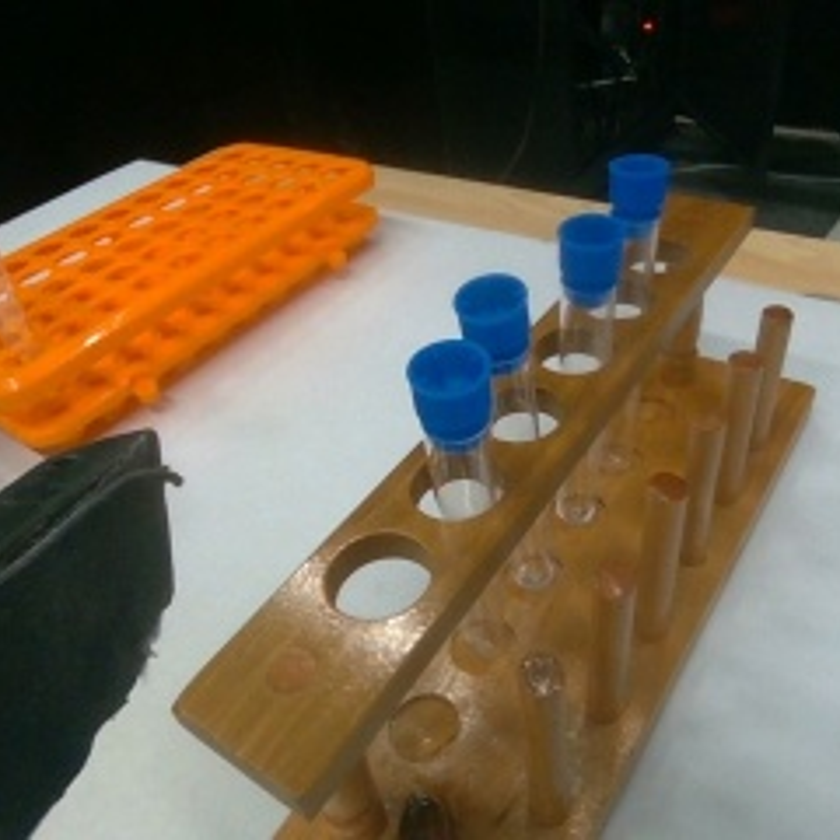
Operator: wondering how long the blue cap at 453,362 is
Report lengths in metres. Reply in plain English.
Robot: 0.02 m end to end.
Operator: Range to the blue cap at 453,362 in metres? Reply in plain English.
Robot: 0.15 m from the camera.
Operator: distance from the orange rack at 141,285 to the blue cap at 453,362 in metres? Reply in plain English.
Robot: My estimate is 0.27 m.
